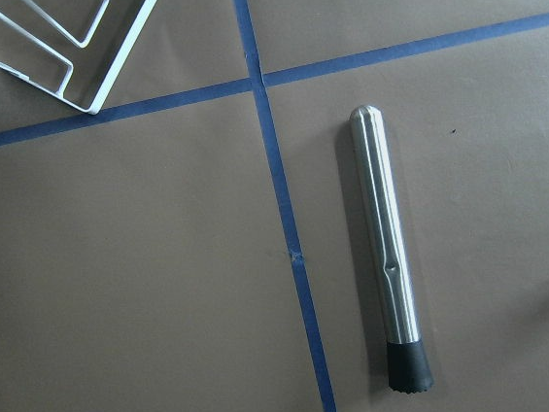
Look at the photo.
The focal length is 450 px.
Query: Compute the norm of the vector from the spot at (465, 19) to the spot at (281, 367). Answer in cm. Round it.
Result: about 30 cm
Query: Find the distance between the spot at (38, 281) and the camera. Answer in cm. Round it.
Result: about 34 cm
Query: From this vantage point, how far off is the spot at (57, 119), in cm? Round it.
Result: about 34 cm
Query: I'd like to know the distance between the spot at (414, 355) and the spot at (38, 281). Answer in cm. Round it.
Result: about 28 cm
Query: distance from camera to the spot at (414, 355), in cm? Round it.
Result: about 32 cm
Query: How far away does the spot at (465, 19) sit from the point where this was shot, in cm? Round it.
Result: about 34 cm
Query: How far does the spot at (247, 22) lie from the point of view of this shot, in cm? Round it.
Result: about 33 cm
